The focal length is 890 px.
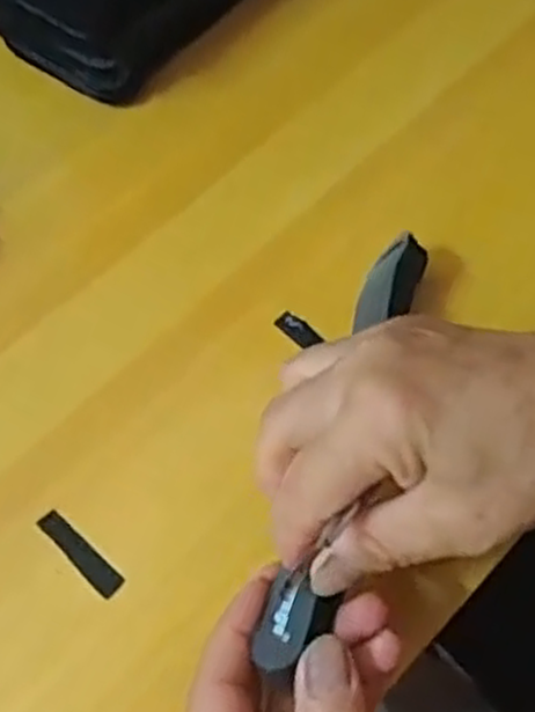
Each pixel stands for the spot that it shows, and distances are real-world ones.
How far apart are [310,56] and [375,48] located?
0.037 m

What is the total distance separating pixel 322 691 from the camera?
28.0cm

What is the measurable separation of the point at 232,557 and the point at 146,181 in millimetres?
196

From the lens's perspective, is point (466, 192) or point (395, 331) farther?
point (466, 192)

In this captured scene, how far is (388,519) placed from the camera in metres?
0.279

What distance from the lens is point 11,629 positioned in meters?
0.355

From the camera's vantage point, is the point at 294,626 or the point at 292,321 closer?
the point at 294,626

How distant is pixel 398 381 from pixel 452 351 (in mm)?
23

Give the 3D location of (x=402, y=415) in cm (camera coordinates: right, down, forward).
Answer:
(3.8, 1.7, 25.3)

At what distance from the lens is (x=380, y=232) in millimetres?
455

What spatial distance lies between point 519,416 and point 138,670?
18.8 cm

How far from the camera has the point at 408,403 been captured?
254 millimetres

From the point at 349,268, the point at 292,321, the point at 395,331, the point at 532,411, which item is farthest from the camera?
the point at 349,268

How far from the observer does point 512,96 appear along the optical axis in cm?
47.2

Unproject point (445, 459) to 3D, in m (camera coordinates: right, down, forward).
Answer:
(0.051, 0.029, 0.255)

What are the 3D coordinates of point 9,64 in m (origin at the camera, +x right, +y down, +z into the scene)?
(-0.141, -0.159, 0.478)

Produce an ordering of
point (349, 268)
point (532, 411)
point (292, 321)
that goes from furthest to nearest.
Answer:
1. point (349, 268)
2. point (292, 321)
3. point (532, 411)

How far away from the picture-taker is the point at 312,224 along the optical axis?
0.459 meters

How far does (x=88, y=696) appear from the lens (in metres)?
0.349

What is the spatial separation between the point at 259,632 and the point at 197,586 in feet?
0.211

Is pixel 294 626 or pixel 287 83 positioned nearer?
pixel 294 626

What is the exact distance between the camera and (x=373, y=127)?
1.564 feet
